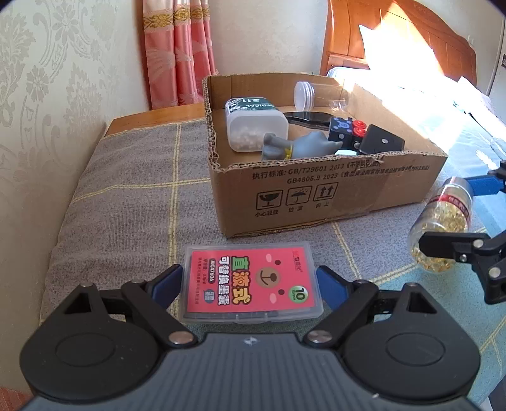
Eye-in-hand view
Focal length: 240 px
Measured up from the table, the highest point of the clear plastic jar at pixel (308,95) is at 6.1 cm.
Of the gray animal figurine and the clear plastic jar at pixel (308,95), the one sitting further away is the clear plastic jar.
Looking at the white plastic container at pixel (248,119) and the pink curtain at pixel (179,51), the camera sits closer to the white plastic container.
